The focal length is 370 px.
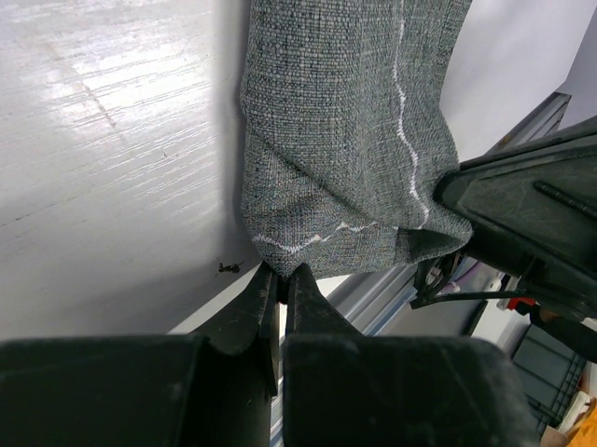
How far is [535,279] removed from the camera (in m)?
0.32

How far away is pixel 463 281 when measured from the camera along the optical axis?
0.49 metres

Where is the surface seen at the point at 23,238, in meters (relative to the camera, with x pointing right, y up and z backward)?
(-0.065, -0.002, -0.085)

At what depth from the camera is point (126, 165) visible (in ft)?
0.31

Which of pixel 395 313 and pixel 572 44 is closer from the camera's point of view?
pixel 395 313

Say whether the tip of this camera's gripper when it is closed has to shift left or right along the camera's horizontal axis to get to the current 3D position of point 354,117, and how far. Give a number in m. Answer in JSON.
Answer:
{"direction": "right", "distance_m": 0.023}

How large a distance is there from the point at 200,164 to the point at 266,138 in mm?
22

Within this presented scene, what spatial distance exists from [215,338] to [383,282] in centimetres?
23.2

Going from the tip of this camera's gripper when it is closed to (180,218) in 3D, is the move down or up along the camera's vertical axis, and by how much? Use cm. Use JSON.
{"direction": "up", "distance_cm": 2.0}

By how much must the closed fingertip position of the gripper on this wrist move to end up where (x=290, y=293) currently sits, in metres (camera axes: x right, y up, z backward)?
(0.003, -0.003, 0.044)

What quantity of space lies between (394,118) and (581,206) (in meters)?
0.08

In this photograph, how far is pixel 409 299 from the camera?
34.6 centimetres

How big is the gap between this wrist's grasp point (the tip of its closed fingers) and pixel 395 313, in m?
0.22

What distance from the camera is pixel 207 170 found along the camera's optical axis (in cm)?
11.5

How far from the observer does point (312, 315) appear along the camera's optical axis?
0.09 metres

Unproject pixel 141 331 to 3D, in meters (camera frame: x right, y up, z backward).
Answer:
(-0.054, -0.035, -0.123)

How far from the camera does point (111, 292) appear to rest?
109mm

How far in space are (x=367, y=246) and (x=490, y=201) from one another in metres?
0.05

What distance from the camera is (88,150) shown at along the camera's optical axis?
3.42 inches

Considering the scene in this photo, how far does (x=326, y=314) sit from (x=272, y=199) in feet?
0.16

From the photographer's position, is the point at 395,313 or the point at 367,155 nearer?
the point at 367,155

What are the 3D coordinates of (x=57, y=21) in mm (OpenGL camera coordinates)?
(-49, 41, -72)

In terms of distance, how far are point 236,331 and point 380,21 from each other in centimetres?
10.2

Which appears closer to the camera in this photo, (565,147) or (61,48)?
(61,48)

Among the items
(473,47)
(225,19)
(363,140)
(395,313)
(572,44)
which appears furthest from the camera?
(572,44)

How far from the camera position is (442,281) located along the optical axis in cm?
36.3

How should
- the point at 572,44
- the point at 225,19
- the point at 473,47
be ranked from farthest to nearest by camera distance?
the point at 572,44, the point at 473,47, the point at 225,19
